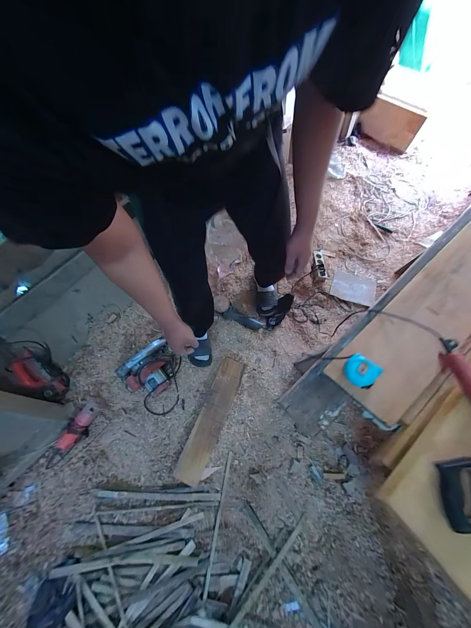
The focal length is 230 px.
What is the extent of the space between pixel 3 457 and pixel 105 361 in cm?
55.3

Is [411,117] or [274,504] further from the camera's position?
[411,117]

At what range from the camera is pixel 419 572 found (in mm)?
963

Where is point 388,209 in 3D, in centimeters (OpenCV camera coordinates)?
(105.9, -72.4, 161.1)

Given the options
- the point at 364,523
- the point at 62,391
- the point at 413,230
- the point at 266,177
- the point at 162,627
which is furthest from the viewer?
the point at 413,230

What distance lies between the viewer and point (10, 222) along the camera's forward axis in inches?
10.55

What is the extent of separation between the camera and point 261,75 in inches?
8.67

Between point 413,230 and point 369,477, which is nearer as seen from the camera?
point 369,477

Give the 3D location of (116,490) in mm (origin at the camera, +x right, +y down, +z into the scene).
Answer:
(-527, 783, 1032)

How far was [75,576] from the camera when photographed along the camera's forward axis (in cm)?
91.7

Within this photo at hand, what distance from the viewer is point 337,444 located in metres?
1.104

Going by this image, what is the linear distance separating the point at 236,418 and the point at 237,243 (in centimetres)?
97.0

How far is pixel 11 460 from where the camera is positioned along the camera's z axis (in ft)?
3.410

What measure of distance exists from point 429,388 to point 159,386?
39.60 inches

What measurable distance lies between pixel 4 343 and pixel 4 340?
1.5 cm

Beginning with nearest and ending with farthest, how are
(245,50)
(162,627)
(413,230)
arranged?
(245,50) → (162,627) → (413,230)

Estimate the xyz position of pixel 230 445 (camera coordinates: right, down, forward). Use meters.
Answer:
(-0.026, 0.619, 1.098)

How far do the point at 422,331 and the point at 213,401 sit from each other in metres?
0.843

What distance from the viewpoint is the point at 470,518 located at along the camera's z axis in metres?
0.449

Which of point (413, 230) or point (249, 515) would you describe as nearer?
point (249, 515)

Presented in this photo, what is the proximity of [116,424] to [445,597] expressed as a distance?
1560 mm

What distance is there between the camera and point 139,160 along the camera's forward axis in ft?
0.894

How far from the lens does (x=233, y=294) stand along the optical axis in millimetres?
1306
